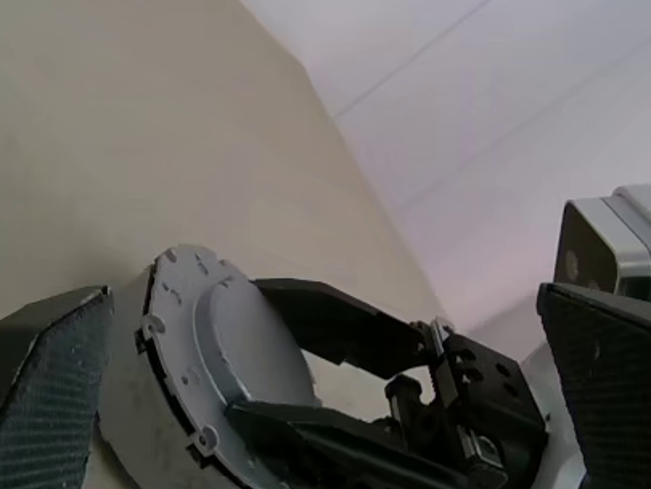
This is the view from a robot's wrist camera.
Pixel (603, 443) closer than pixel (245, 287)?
Yes.
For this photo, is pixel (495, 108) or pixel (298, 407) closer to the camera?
Pixel (298, 407).
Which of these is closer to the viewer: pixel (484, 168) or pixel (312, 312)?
Pixel (312, 312).
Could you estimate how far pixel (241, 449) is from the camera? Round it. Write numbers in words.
Eighteen centimetres.
